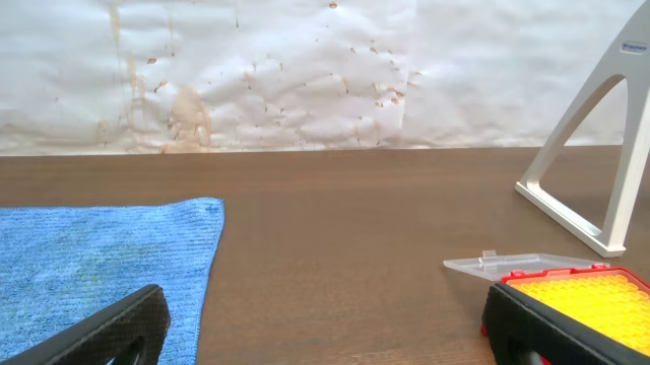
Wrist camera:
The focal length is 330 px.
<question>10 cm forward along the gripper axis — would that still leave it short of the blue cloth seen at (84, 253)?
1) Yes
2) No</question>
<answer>1)</answer>
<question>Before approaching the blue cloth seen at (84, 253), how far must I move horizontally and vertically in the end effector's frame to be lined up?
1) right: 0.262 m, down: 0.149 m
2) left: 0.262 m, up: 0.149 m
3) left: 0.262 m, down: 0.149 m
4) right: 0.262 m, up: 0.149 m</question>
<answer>3)</answer>
